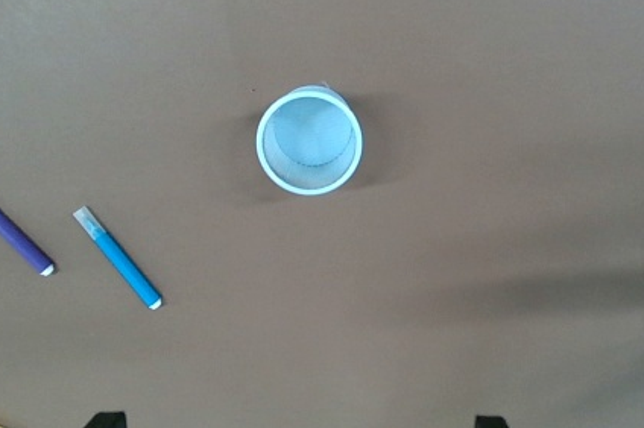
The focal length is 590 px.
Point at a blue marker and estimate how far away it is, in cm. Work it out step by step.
Pixel: (108, 245)
Edge pixels: (78, 209), (158, 307)
Apparent span = sqrt((158 - 78)**2 + (307 - 209)**2) = 127 px
Real span ~ 13.3 cm
Depth = focal length * real span / apparent span = 590 * 13.3 / 127 = 61.8 cm
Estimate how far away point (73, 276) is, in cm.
63.7
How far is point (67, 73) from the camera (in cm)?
57.4
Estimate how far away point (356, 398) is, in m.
0.687
